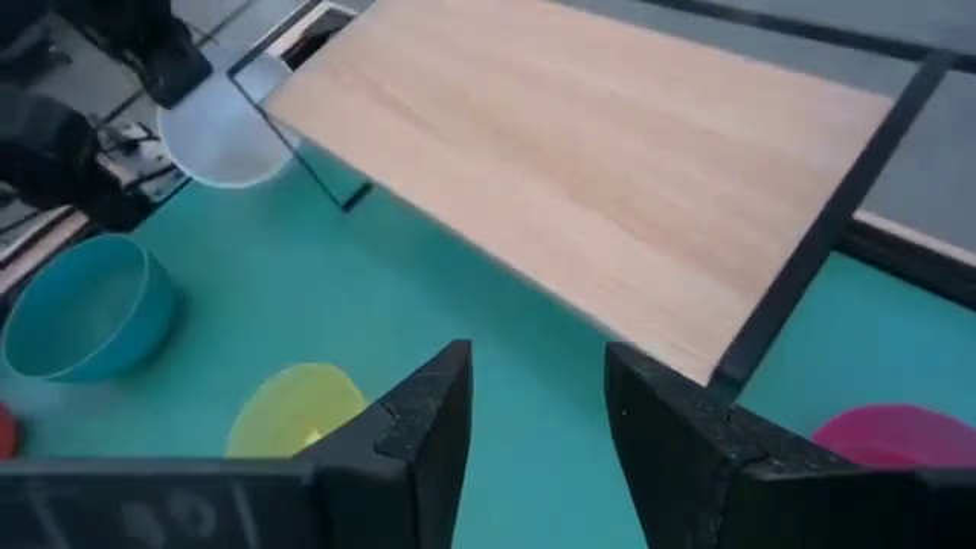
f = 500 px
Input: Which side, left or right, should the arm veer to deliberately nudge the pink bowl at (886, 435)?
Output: right
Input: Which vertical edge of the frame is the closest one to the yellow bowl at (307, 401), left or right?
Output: left
